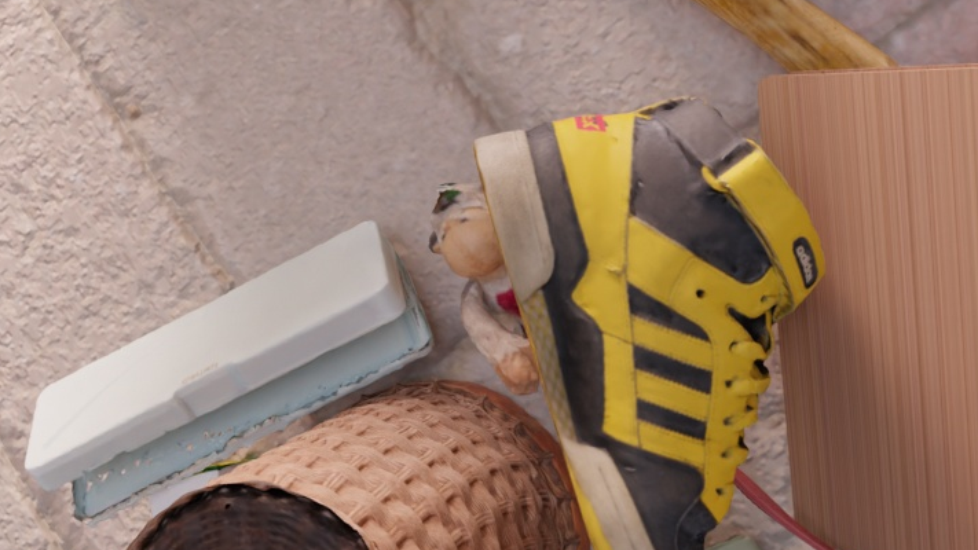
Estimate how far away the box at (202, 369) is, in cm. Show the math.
Opposite edges: (26, 472), (408, 281)
Real size ≈ 20.8 cm
Apparent size = √((408 − 26)² + (472 − 281)²) = 427 px
Focal length ≈ 1260 px
Depth = focal length × real size / apparent size = 1260 × 20.8 / 427 = 61.4 cm
